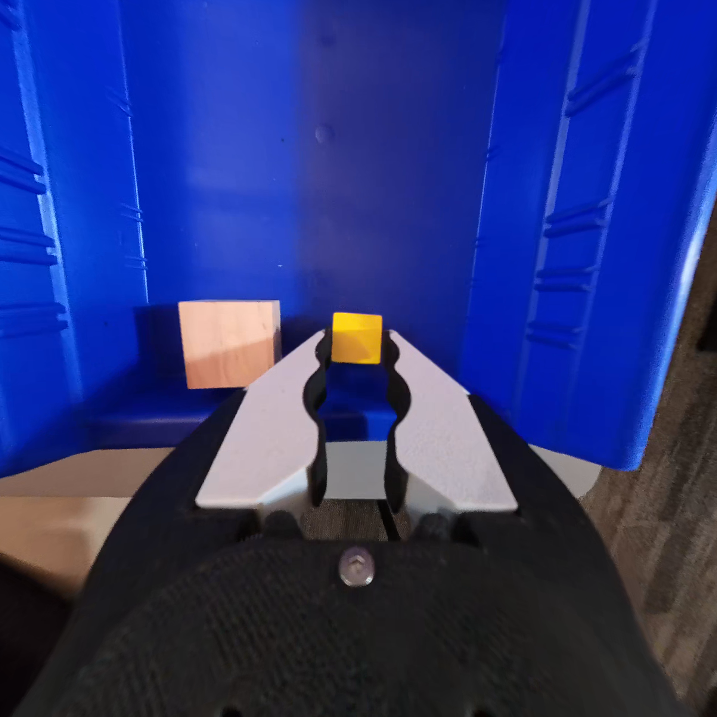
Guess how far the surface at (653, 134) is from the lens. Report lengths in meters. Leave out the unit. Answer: 0.096
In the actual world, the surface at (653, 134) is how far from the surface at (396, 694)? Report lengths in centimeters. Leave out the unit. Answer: 15.6
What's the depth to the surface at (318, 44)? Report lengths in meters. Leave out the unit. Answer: 0.148
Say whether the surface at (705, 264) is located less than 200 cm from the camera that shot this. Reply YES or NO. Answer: YES
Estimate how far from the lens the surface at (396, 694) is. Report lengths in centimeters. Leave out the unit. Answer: 3.8
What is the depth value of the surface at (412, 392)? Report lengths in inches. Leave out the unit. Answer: 3.7
